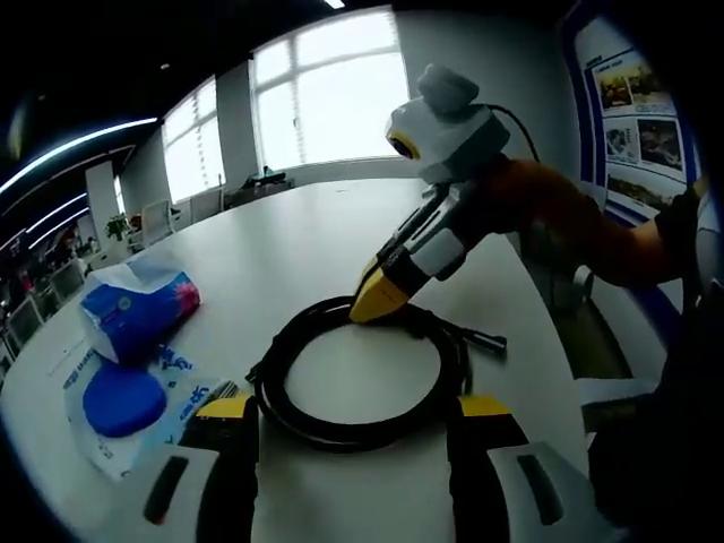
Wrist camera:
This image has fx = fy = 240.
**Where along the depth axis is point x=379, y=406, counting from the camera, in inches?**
About 4.9 inches from the camera.

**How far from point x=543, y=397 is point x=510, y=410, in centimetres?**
approx 2.7 centimetres

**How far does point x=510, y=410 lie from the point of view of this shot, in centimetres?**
Somewhere near 10.5 centimetres.

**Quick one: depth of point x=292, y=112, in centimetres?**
Roughly 188.3 centimetres.

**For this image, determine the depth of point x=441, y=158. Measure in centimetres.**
Looks like 12.4 centimetres.

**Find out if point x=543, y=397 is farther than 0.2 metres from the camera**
no

